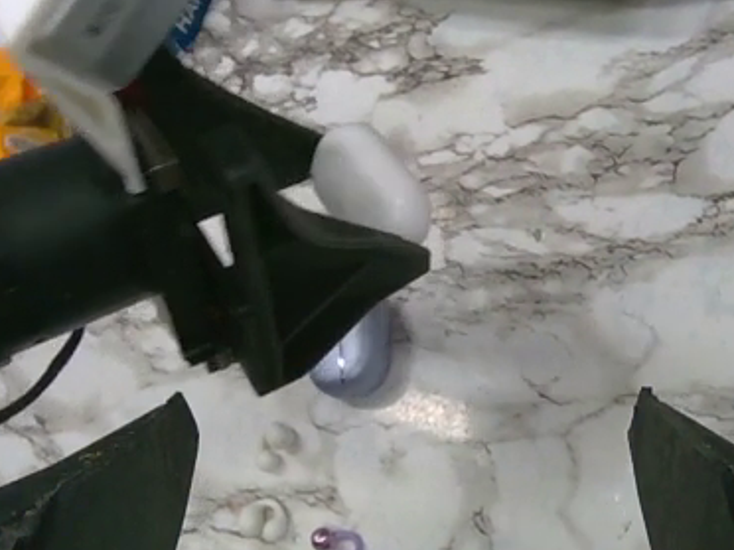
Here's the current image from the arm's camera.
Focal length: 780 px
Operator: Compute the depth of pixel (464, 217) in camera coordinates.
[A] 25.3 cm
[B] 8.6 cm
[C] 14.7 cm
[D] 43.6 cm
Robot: [D]
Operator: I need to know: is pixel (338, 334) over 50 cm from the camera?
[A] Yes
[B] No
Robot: [B]
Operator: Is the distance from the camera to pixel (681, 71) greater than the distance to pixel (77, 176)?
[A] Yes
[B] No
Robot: [A]
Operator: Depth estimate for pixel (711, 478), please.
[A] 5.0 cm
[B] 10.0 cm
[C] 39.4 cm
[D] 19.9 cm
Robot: [B]
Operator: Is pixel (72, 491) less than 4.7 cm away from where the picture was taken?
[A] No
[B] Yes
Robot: [A]
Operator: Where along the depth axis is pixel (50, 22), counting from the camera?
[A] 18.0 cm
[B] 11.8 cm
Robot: [A]
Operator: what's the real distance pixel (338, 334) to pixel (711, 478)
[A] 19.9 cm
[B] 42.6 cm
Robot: [A]
